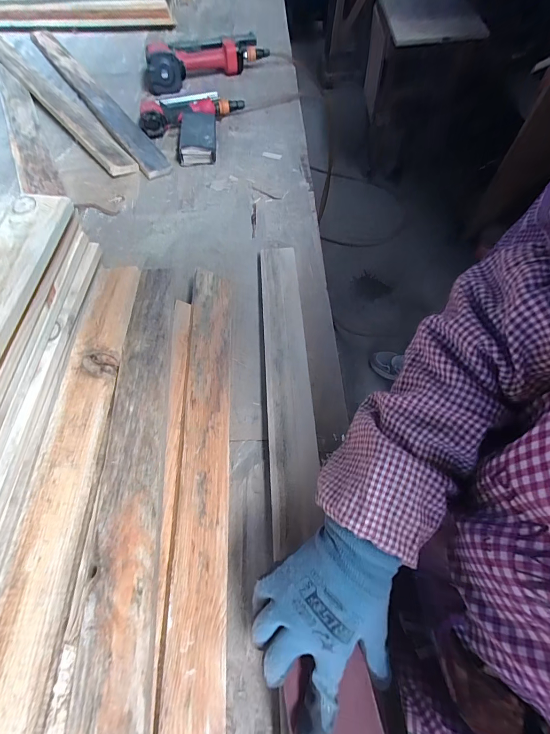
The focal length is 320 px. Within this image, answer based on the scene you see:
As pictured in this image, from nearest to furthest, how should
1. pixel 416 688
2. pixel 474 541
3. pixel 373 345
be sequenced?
pixel 474 541 → pixel 416 688 → pixel 373 345

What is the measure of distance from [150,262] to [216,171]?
0.277 metres

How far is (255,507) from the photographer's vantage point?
366 mm

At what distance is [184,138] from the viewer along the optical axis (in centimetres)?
69.8

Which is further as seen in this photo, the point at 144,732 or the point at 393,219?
the point at 393,219

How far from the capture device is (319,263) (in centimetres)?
57.8

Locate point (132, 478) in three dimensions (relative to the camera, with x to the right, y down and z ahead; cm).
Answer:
(-14.8, 11.6, 32.1)

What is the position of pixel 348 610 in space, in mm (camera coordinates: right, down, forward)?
(55, 183, 232)

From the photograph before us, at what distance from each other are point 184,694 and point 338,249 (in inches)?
57.90

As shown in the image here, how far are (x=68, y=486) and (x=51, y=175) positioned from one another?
632 mm

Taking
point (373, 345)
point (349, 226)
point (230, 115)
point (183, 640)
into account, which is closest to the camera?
point (183, 640)

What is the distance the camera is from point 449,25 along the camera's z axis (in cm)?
129.5

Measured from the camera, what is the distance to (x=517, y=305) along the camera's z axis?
0.722ft

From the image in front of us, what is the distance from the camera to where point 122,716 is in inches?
8.86

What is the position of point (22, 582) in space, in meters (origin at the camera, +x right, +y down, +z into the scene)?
(-0.223, 0.190, 0.265)

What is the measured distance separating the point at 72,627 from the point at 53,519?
0.095m

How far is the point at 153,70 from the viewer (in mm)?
805

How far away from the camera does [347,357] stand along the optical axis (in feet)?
3.922

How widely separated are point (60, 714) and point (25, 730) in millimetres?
26

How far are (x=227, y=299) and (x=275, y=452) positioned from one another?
0.828 ft

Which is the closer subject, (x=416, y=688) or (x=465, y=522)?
(x=465, y=522)

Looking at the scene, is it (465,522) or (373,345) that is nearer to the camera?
(465,522)

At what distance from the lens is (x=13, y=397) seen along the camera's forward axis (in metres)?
0.321
